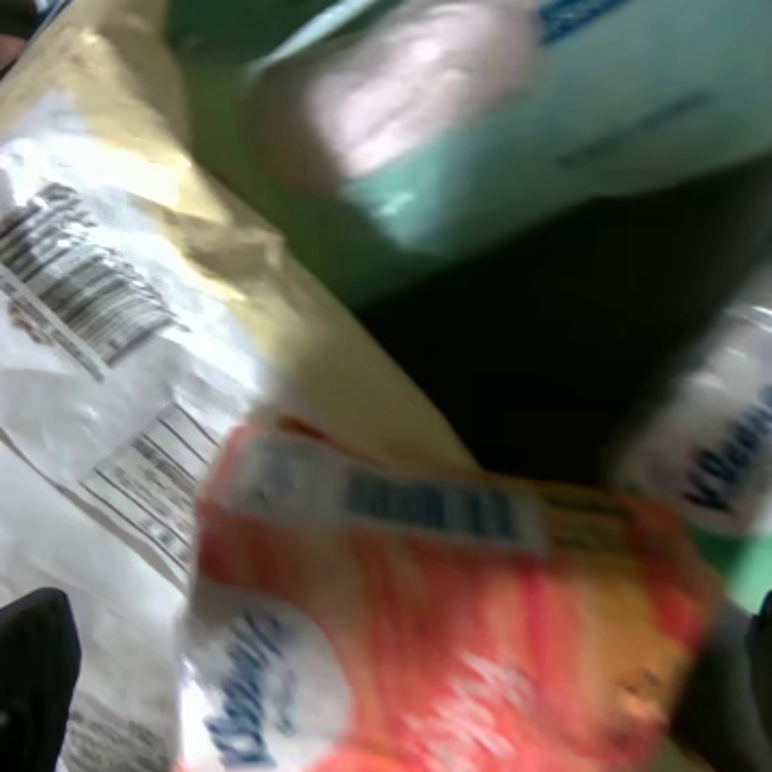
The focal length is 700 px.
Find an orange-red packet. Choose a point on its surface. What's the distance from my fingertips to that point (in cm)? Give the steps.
Where the fingertips would meet: pixel (399, 633), depth ≈ 9.5 cm
Orange-red packet: pixel (447, 622), depth ≈ 9.3 cm
Forward = object depth − fingertip depth = 9.3 − 9.5 = -0.2 cm
Right of the fingertips ≈ 0.6 cm
Down from the fingertips ≈ -0.2 cm
Straight-line distance = √(forward² + right² + down²) = √((-0.2)² + 0.6² + (-0.2)²) = 0.7 cm
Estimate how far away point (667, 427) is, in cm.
11.8
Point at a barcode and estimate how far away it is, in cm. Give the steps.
Location: (80, 279)
Opposite edges: (19, 209), (131, 350)
Size in pixels = √((131 − 19)² + (350 − 209)²) = 180 px
Actual size ≈ 2.4 cm
Depth = focal length × actual size / size in pixels = 700 × 2.4 / 180 = 9.3 cm
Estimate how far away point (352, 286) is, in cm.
11.8
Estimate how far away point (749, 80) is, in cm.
9.9
